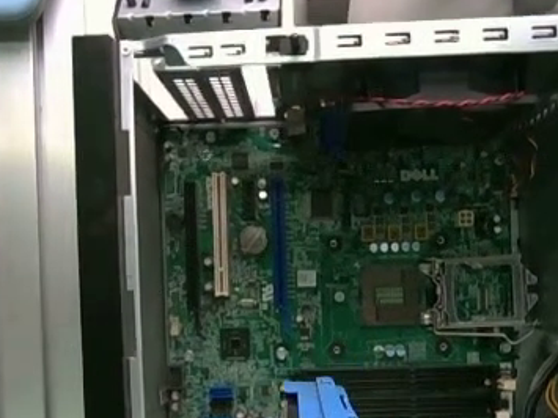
Operator: Where along the depth axis is the spot at (47, 390), counting from the camera? A rough figure will do.
Robot: 18 inches
Operator: the depth at the spot at (351, 219)? A rough figure will do.
Robot: 17 inches
Operator: What's the distance to the spot at (22, 294) from the camera position? A rough figure will do.
Robot: 18 inches
Operator: Is the spot at (2, 168) farther from the camera than the spot at (148, 71), or is it the other way around?
Robot: The spot at (2, 168)
